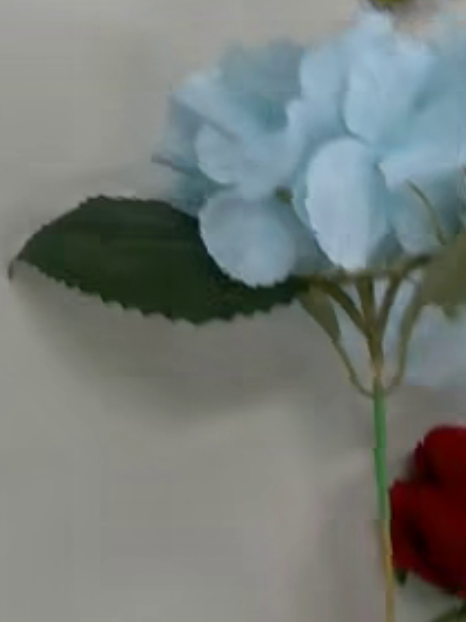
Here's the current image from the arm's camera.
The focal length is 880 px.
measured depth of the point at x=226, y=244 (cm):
25
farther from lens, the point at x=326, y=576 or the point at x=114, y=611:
point at x=326, y=576
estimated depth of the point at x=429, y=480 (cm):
33
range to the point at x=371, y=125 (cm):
24
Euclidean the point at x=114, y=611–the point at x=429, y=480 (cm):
13
